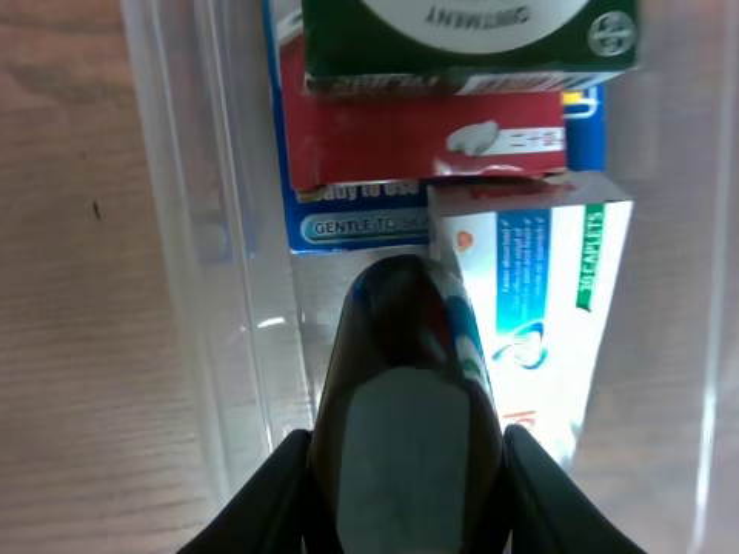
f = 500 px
(1) Judge whether the point at (177,459) lies more than 50 centimetres away from the camera.
Solution: no
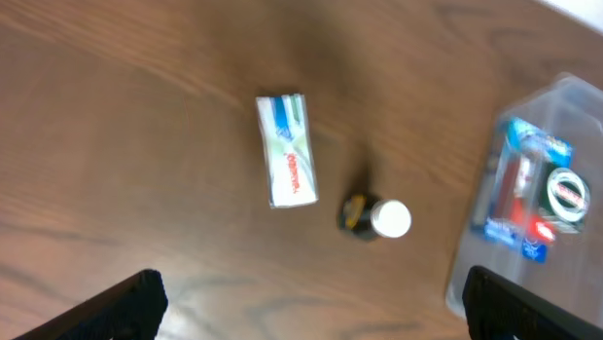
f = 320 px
(2) Judge whether the point at (594,130) lies more than 80 centimetres away from the camera.
Solution: no
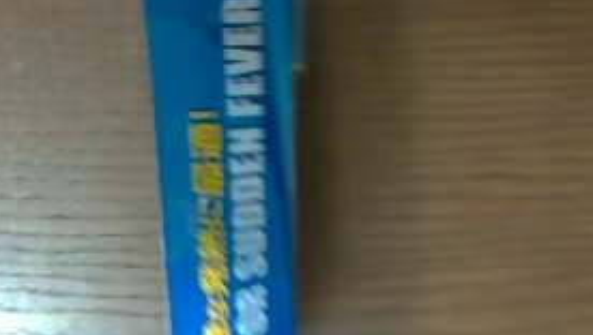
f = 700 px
(3) Judge whether the point at (353,179) lies more than 44 centimetres away from the camera.
Solution: no
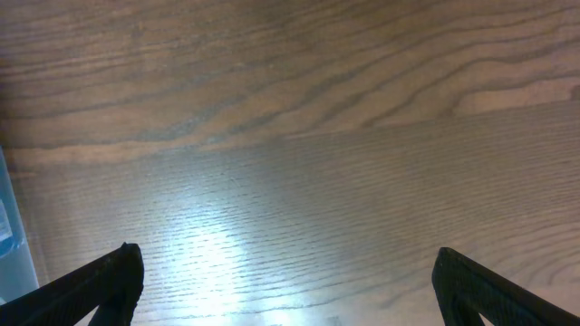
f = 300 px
(4) Judge whether the point at (69,56) lies more than 50 centimetres away from the camera.
Solution: no
